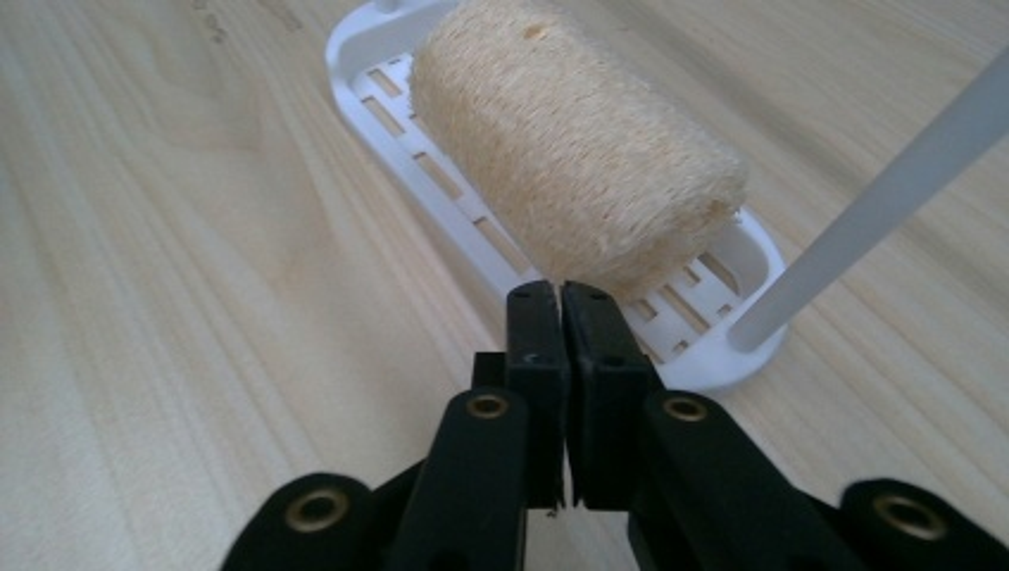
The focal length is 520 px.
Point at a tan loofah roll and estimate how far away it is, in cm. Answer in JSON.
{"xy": [608, 182], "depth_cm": 10.9}
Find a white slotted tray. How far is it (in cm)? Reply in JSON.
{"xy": [681, 319], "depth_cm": 14.0}
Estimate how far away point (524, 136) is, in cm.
11.6
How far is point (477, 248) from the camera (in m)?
0.147
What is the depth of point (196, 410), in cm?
12.3
